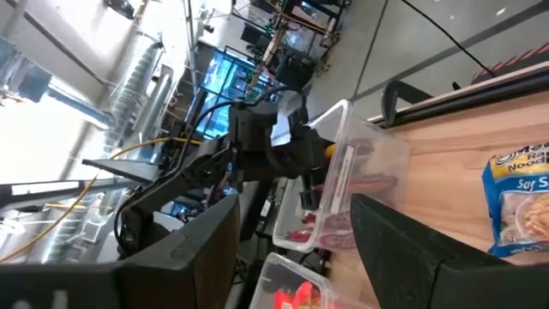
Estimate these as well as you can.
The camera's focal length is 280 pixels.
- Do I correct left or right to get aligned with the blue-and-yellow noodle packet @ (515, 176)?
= right
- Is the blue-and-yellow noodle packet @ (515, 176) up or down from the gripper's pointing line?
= down
